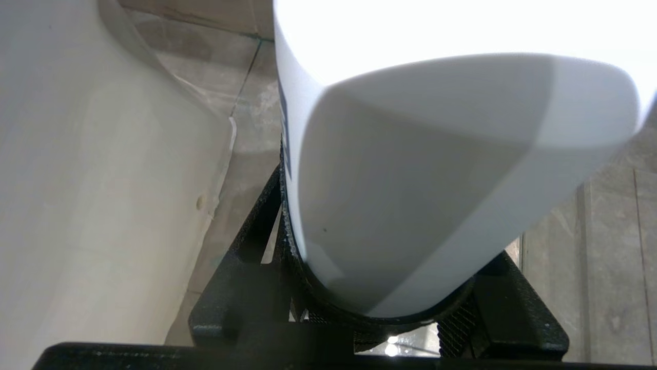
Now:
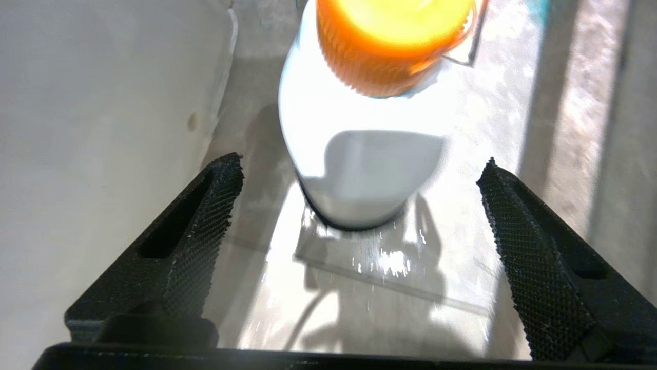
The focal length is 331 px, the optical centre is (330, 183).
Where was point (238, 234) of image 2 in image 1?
hidden
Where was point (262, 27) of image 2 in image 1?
[254, 129]
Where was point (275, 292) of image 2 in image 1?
hidden
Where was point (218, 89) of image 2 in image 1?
[219, 176]
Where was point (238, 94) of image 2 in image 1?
[236, 180]
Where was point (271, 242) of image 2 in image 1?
hidden
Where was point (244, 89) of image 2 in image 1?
[240, 176]
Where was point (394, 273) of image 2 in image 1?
hidden
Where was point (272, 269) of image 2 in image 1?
hidden
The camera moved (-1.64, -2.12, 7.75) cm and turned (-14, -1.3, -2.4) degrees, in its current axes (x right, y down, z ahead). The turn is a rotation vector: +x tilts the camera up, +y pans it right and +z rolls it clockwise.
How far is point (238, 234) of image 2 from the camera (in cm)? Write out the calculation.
In image 1: hidden, so can't triangulate
Depth by eye ≈ 31.6 cm
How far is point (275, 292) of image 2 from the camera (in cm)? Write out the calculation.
In image 1: hidden, so can't triangulate
Depth by eye ≈ 31.0 cm
